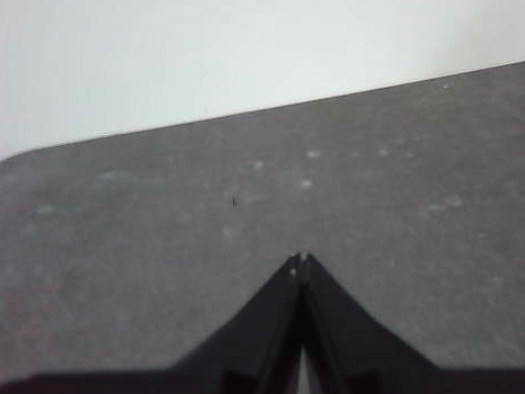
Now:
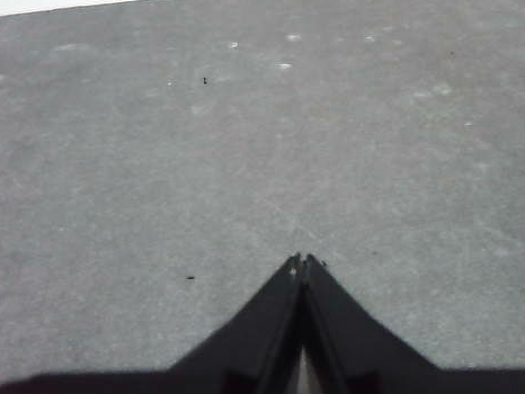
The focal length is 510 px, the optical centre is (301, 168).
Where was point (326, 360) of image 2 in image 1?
on the gripper
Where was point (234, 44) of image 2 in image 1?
[259, 164]
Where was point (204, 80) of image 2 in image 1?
[233, 201]
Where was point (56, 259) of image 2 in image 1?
hidden
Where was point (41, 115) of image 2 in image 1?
[87, 244]
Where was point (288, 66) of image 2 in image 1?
[310, 184]
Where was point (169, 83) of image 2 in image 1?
[202, 207]
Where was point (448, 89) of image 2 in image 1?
[459, 201]
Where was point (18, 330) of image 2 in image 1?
out of view
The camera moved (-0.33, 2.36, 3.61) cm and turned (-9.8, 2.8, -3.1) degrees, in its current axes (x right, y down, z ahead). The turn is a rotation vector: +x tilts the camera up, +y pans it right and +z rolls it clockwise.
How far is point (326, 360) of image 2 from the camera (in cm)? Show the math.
Same point in image 1: it moves with the camera, so can't triangulate
Depth ≈ 8.9 cm
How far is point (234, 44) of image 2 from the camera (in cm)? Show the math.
Same point in image 1: (259, 164)
Lens distortion: small
Corrected for the turn = (259, 164) rotated by (9.8, -2.8, 3.1) degrees = (236, 73)
Disparity in y = 73 - 44 = 29 px
Pixels from centre = 73 - 168 = -95 px
Depth = (focal length * move down - pixels from centre * move ahead) / disparity = (510 * 2.36 - (-95) * 3.61) / 29 = (1203.6 - (-342.95)) / 29 = 1546.55 / 29 = 53.3 cm
